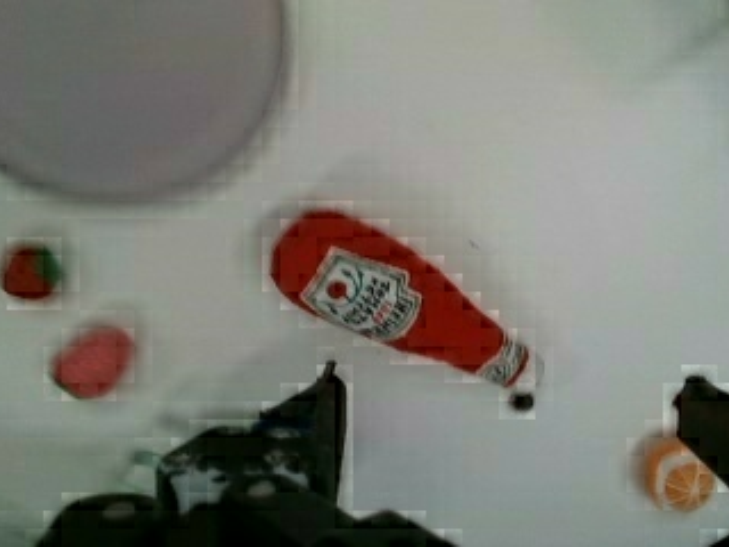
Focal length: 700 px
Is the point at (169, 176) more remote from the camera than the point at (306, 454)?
yes
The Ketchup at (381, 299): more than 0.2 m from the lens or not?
yes
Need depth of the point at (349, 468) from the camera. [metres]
about 0.46 m
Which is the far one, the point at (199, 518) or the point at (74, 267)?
the point at (74, 267)
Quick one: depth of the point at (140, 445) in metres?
about 0.44 m
